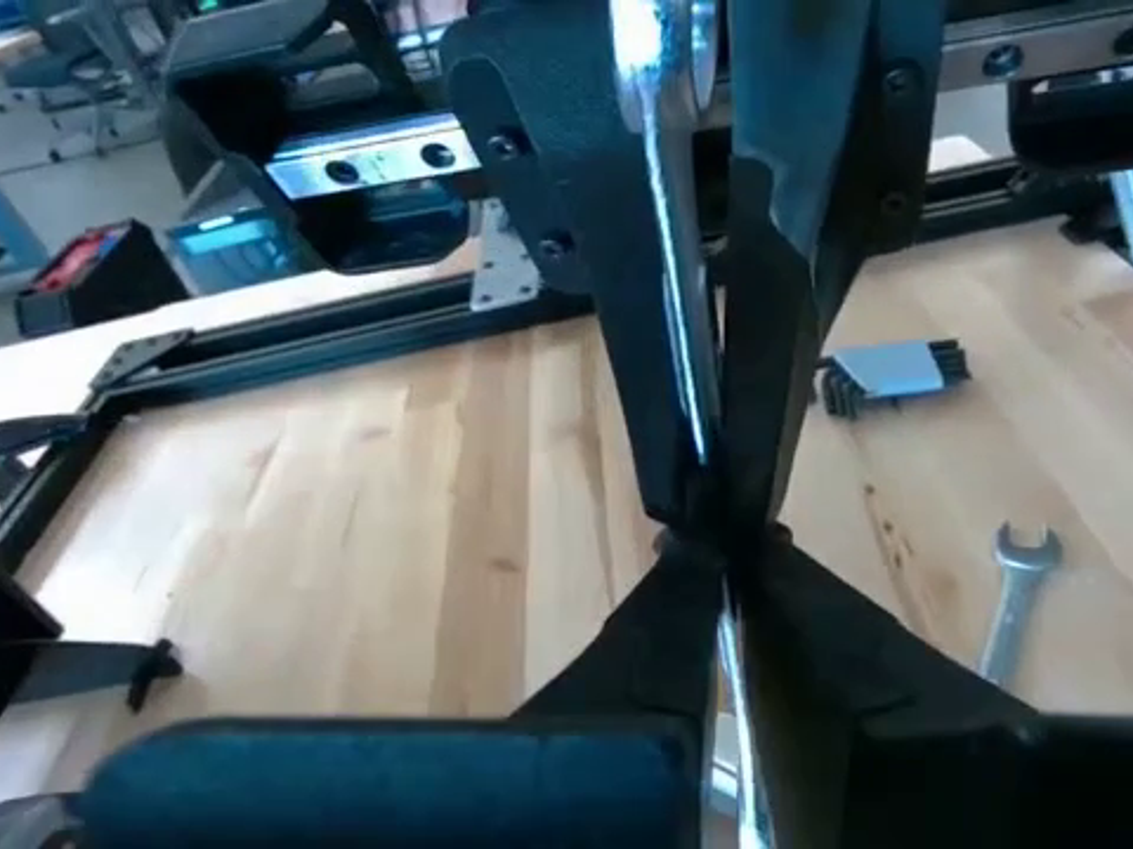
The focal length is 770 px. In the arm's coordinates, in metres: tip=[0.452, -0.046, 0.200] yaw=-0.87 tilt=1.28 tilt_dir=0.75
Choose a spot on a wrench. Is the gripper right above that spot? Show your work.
Wrench: pixel (1030, 564)
Going straight down, the gripper lands at: (736, 564)
Error right in the image: about 0.114 m
Error up in the image: about 0.157 m
Image right, in the arm's axes = (cos(yaw), sin(yaw)) = (cos(-0.87), sin(-0.87)) = (0.645, -0.764)
Image up, in the arm's axes = (-sin(yaw), cos(yaw)) = (0.764, 0.645)
Move = error right * image right + error up * image up = 0.114 * (0.645, -0.764) + 0.157 * (0.764, 0.645) = (0.193, 0.014) m
New position = tip + move = (0.452, -0.046) + (0.193, 0.014) = (0.645, -0.032) m
Length of the move = sqrt(0.193^2 + 0.014^2) = 0.194 m
Lined up (within 0.02 m)? 0.194 >= 0.02, so no
